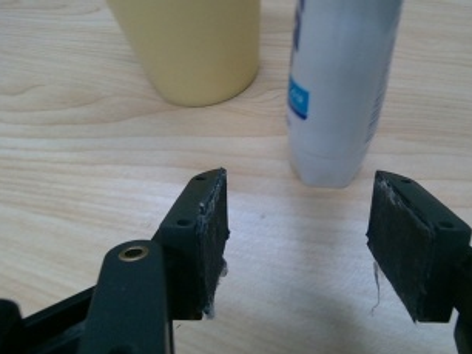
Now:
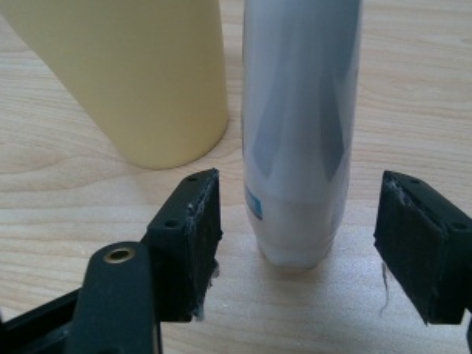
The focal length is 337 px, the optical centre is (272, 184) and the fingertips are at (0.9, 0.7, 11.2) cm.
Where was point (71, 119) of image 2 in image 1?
[107, 65]
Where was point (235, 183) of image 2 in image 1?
[267, 119]
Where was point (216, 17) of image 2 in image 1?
out of view
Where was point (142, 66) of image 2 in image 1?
out of view
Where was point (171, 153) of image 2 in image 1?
[206, 93]
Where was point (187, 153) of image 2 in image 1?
[220, 93]
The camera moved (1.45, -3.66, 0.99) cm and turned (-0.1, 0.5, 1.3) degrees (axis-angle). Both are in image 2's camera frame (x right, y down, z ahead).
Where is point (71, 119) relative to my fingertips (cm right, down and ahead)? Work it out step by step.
Same point in image 1: (107, 65)
Lens distortion: small
Corrected for the turn = (107, 65) rotated by (0.1, -0.5, -1.3) degrees = (101, 68)
Disparity in y = 68 − 119 = -51 px
Pixels from centre = 68 − 184 = -116 px
Depth = (focal length × move down − pixels from centre × move ahead) ÷ disparity = (337 × (-3.66) − (-116) × 0.99) ÷ (-51) = (-1233.42 − (-114.84)) ÷ (-51) = -1118.58 ÷ (-51) = 21.9 cm
Right of the camera = (x − centre x) × depth ÷ focal length = (71 − 272) × 21.9 ÷ 337 = -13.1 cm
Down from the camera = (y − centre y) × depth ÷ focal length = (119 − 184) × 21.9 ÷ 337 = -4.2 cm
From the fingertips = (right, down, depth) − fingertips = (-13.1, -4.2, 21.9) − (0.9, 0.7, 11.2) = (-14.0, -4.9, 10.7) cm
Between the fingers? no
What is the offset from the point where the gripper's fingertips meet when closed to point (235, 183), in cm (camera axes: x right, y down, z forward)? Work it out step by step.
Same point in image 1: (267, 119)
Lens distortion: small
Corrected for the turn = (267, 119) rotated by (0.1, -0.5, -1.3) degrees = (263, 119)
Disparity in y = 119 − 183 = -64 px
Pixels from centre = 119 − 184 = -65 px
Depth = (focal length × move down − pixels from centre × move ahead) ÷ disparity = (337 × (-3.66) − (-65) × 0.99) ÷ (-64) = (-1233.42 − (-64.35)) ÷ (-64) = -1169.07 ÷ (-64) = 18.3 cm
Right of the camera = (x − centre x) × depth ÷ focal length = (235 − 272) × 18.3 ÷ 337 = -2.0 cm
Down from the camera = (y − centre y) × depth ÷ focal length = (183 − 184) × 18.3 ÷ 337 = -0.1 cm
From the fingertips = (right, down, depth) − fingertips = (-2.0, -0.1, 18.3) − (0.9, 0.7, 11.2) = (-2.9, -0.8, 7.1) cm
Between the fingers? no
